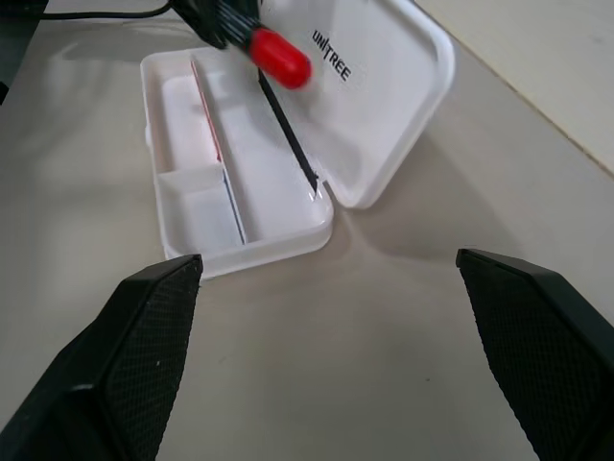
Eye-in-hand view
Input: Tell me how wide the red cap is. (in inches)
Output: 0.6 inches
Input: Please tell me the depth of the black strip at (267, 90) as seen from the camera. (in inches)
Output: 10.8 inches
